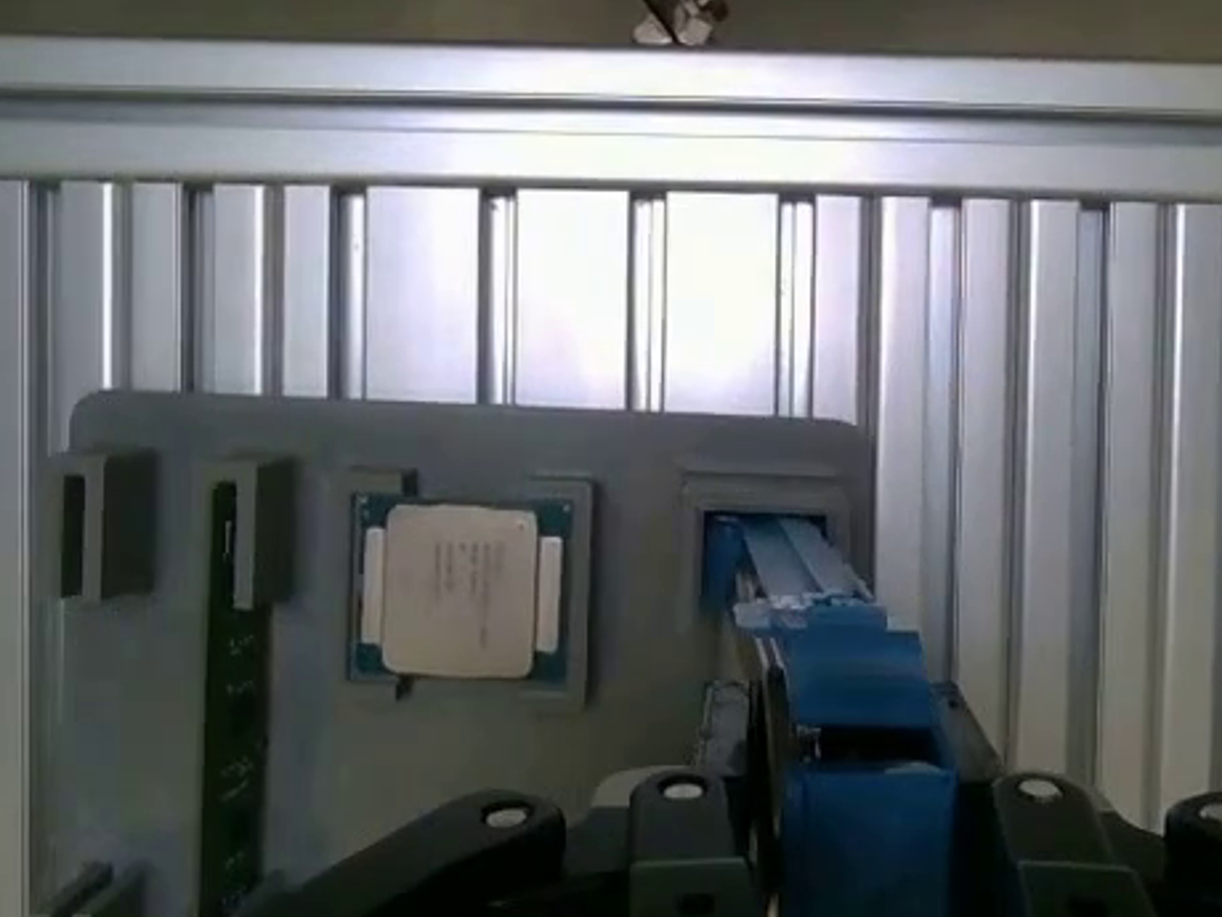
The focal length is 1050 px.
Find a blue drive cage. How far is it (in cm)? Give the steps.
Position in the image: (859, 756)
Opposite edges: (771, 763), (945, 728)
Size in pixels = √((945 - 771)² + (763 - 728)²) = 177 px
Real size ≈ 2.0 cm
Depth = focal length · real size / size in pixels = 1050 · 2.0 / 177 = 11.9 cm
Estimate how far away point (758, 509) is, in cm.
24.9
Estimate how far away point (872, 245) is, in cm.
28.1
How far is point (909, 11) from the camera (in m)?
1.08
